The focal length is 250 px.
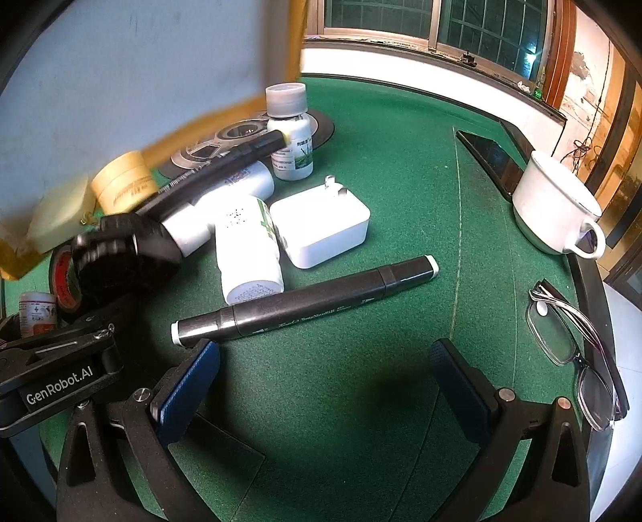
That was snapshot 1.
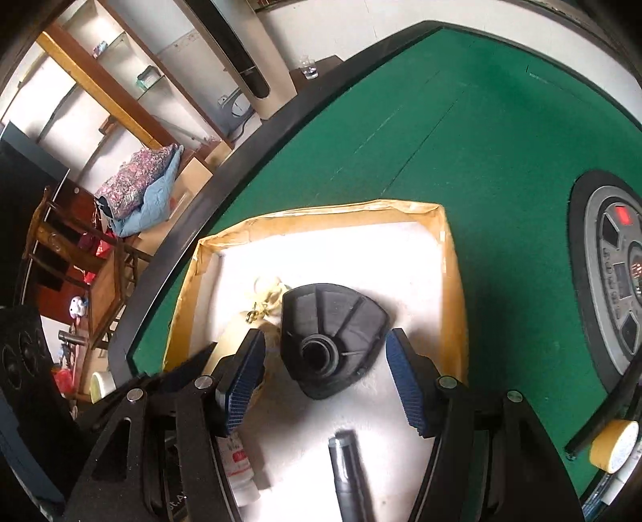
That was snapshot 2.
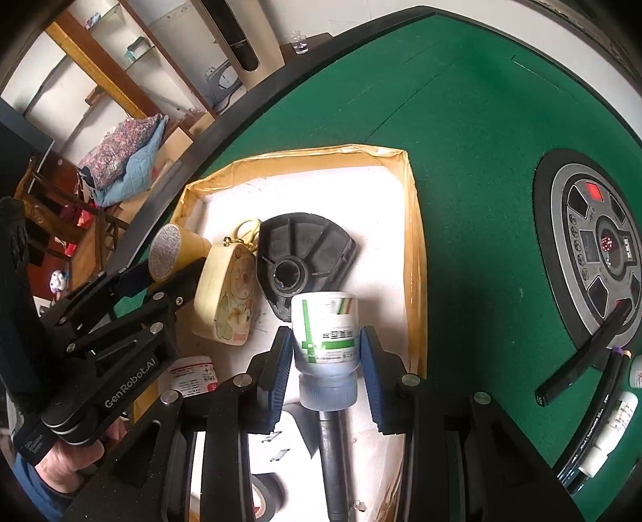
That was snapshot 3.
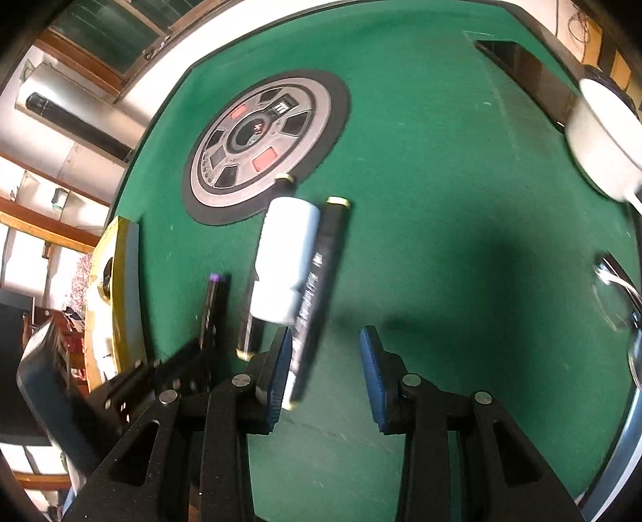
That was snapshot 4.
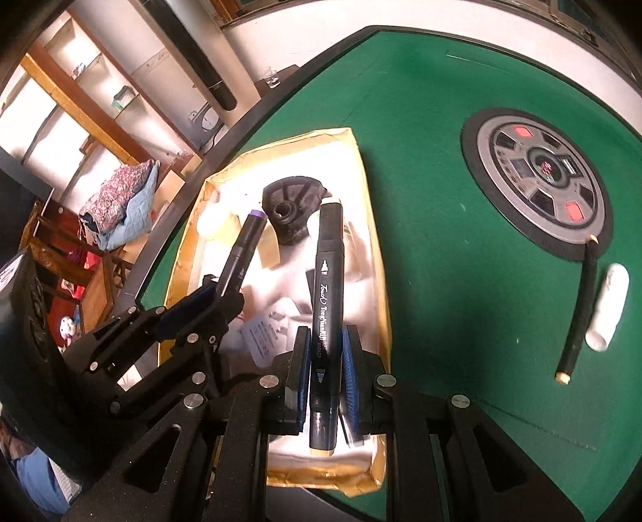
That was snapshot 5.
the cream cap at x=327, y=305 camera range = 11.8 centimeters
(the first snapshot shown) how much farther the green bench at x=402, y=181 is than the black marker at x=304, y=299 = 8.2 centimeters
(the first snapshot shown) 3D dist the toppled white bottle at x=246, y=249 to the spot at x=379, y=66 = 65.7 centimeters
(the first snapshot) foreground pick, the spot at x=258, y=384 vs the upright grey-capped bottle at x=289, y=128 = the spot at x=258, y=384
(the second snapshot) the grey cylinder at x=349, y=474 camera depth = 11.3 centimeters
